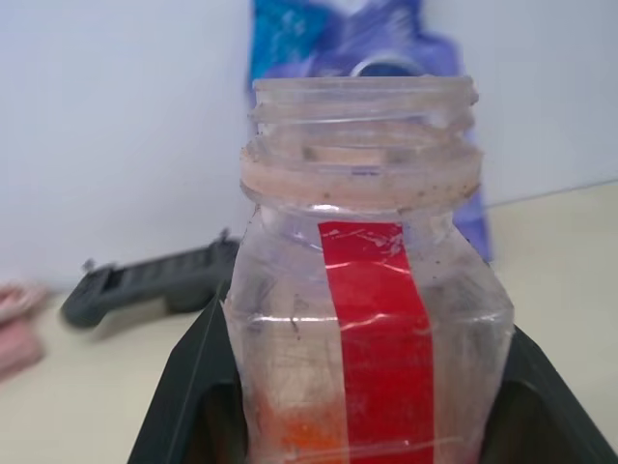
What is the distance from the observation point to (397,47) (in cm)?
44.4

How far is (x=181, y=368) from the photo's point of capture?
0.210 ft

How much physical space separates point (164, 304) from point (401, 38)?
443 millimetres

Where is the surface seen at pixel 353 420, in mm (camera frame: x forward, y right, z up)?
(60, 7, -29)

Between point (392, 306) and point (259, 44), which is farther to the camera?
point (259, 44)

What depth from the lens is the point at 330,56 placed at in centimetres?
44.7

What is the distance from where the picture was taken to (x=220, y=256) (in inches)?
17.69

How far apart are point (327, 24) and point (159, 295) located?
38.1 centimetres

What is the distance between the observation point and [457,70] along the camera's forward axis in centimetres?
44.5

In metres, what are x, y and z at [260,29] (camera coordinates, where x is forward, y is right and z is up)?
(0.454, -0.060, 0.245)

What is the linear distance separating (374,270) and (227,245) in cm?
42.0

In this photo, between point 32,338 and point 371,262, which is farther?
point 32,338

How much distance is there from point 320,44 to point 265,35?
68 millimetres

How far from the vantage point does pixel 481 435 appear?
6.4 cm

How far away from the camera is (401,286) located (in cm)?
6.1

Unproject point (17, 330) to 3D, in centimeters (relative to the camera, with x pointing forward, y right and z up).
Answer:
(44.8, -34.7, -11.5)

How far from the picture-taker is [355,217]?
0.217 feet

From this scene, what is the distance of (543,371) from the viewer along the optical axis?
6.4 centimetres

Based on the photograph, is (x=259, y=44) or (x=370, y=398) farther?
(x=259, y=44)

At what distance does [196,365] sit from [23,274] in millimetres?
574

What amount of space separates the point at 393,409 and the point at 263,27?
1.595 feet
